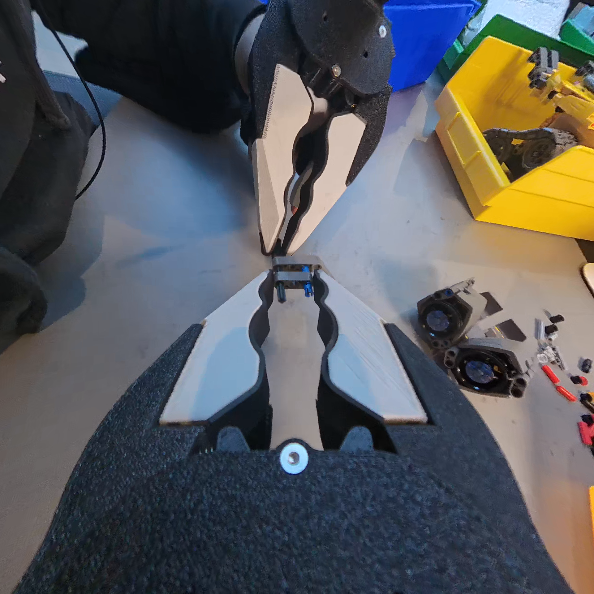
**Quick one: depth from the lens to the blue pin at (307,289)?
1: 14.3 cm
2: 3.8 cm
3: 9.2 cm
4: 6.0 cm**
1

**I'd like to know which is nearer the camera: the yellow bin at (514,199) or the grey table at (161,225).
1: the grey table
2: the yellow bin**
1

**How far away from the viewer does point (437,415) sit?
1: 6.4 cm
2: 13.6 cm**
1

